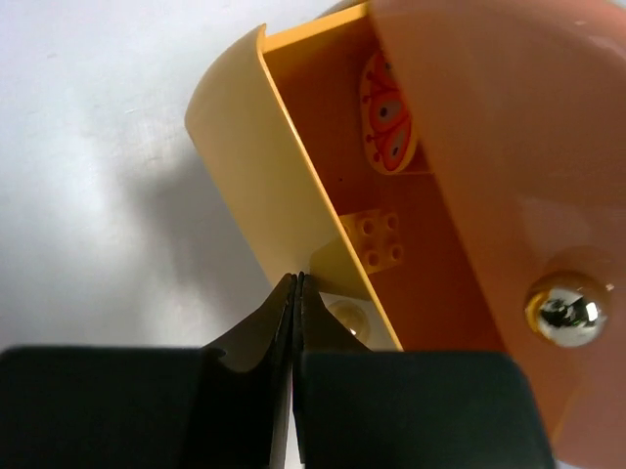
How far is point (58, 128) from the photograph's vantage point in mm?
223

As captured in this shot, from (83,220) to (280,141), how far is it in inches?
6.94

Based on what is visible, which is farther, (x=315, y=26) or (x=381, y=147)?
(x=381, y=147)

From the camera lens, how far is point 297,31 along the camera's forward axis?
11.0 centimetres

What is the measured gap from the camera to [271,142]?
11.6 cm

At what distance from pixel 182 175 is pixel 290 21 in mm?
150

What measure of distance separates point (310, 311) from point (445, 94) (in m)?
0.078

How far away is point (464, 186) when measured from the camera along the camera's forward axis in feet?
0.427

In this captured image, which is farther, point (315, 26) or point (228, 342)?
point (315, 26)

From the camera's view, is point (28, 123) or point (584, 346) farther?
point (28, 123)

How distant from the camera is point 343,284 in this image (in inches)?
5.07

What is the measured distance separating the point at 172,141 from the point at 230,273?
0.099m

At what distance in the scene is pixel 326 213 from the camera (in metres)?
0.114

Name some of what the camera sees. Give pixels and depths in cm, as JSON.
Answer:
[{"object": "yellow lego", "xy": [381, 237], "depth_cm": 20.3}, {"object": "yellow drawer", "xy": [244, 165], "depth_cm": 13.8}]

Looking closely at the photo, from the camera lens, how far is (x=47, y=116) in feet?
0.723

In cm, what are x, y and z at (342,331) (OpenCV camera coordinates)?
(0.7, 2.1, 9.0)

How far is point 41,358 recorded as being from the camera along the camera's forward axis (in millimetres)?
33

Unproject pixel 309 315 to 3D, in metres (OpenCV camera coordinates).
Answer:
(-0.001, 0.019, 0.100)
